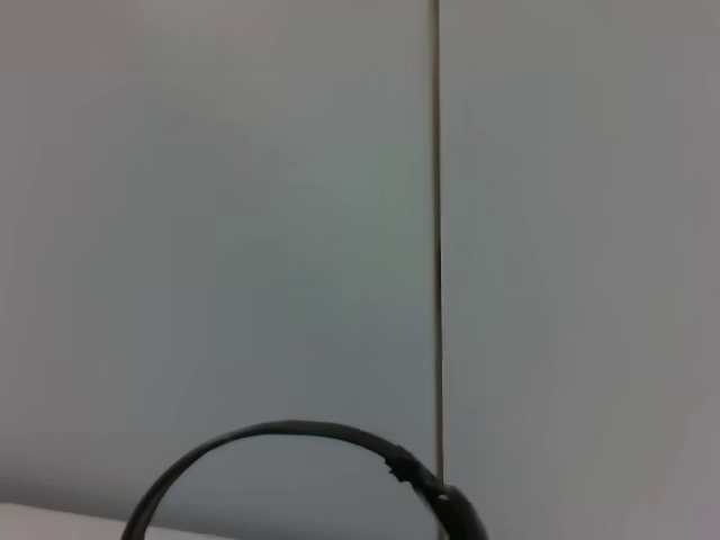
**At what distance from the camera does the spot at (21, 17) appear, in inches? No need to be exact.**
I'd estimate 21in.

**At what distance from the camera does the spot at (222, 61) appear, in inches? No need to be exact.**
I'd estimate 19in.

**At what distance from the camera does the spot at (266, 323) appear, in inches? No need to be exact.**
I'd estimate 19in.

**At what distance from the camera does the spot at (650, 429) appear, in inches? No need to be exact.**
I'd estimate 16in.

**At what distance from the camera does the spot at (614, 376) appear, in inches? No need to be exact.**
I'd estimate 16in.

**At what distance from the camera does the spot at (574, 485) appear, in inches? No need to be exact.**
I'd estimate 17in.

